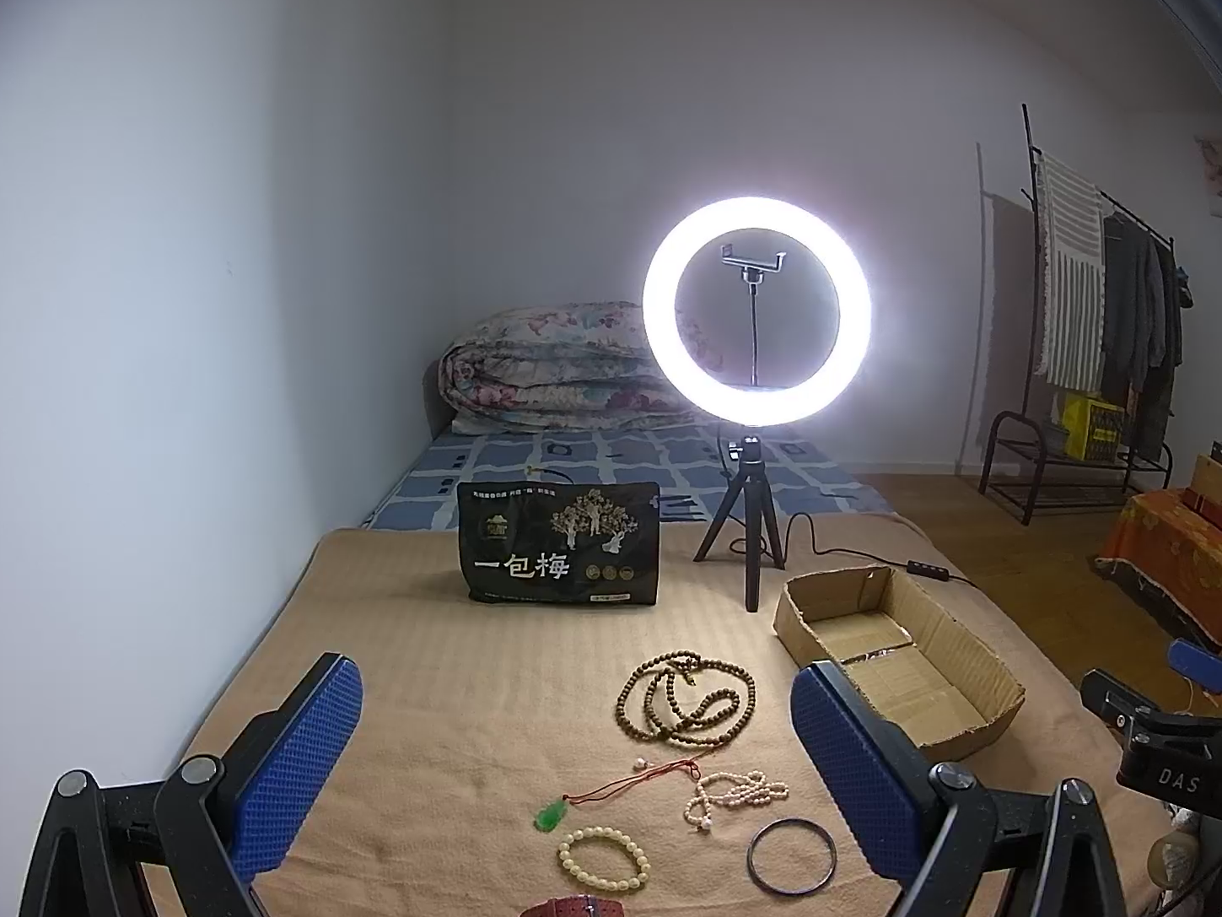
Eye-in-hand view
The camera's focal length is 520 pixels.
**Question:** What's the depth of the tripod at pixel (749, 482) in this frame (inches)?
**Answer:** approx. 23.3 inches

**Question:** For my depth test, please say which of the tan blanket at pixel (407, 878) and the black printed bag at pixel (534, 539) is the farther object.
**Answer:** the black printed bag

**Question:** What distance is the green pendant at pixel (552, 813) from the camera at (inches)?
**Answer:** approx. 13.6 inches

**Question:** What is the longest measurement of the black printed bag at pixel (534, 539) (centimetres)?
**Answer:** approx. 22.9 centimetres

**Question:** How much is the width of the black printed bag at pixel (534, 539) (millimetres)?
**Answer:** approx. 140 millimetres

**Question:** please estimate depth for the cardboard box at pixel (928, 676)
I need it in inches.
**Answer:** approx. 17.1 inches

